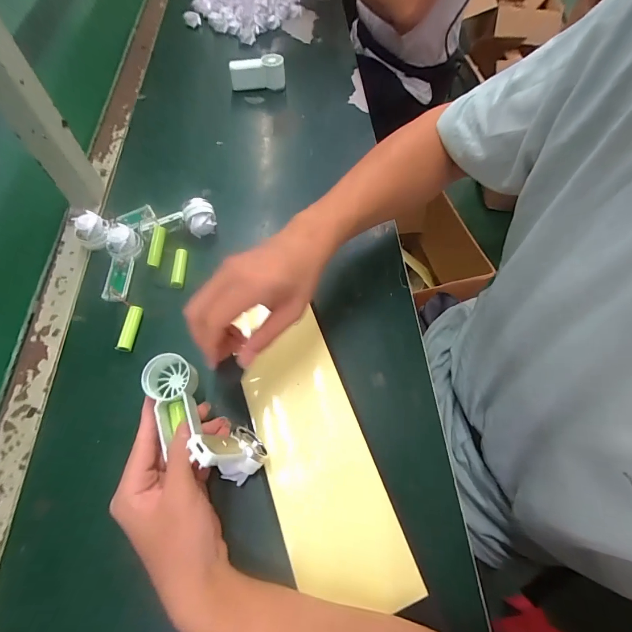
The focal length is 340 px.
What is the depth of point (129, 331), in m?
0.368
